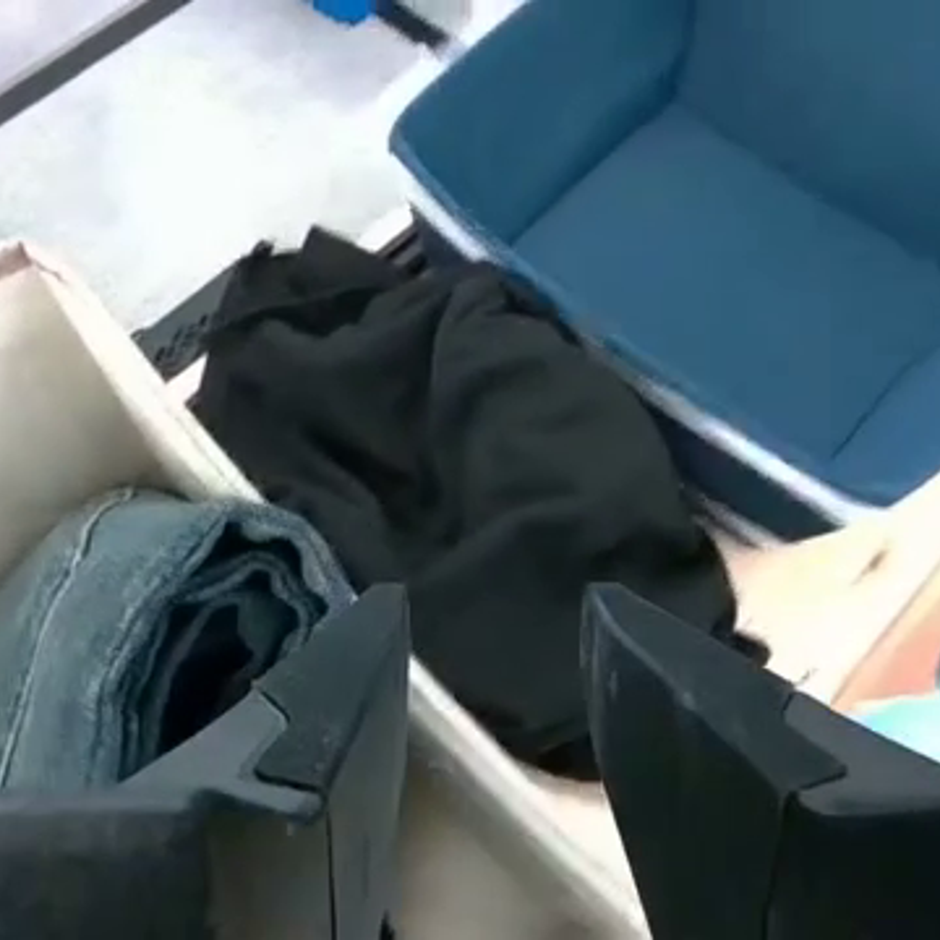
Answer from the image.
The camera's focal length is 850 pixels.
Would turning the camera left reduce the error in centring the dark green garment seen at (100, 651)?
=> Yes
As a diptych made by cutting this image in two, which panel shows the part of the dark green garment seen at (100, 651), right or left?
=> Left
